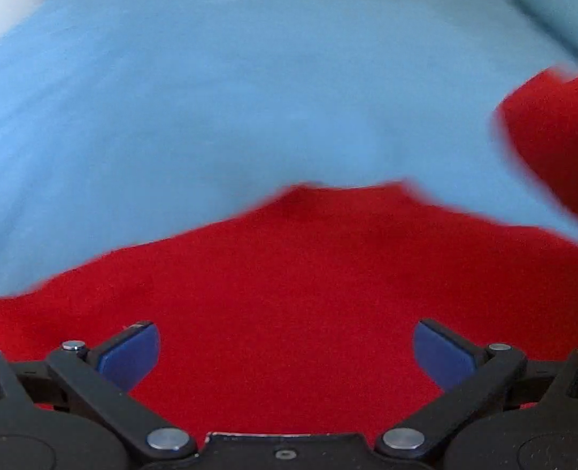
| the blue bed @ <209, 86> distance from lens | 0.428 meters. |
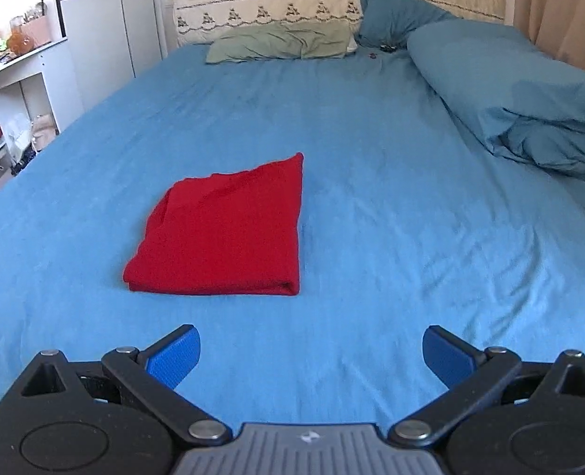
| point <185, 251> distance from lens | 0.462 meters. |
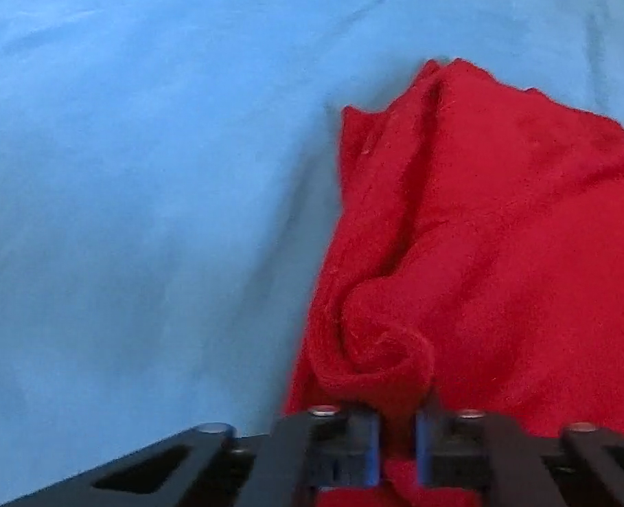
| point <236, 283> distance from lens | 0.195 meters. |
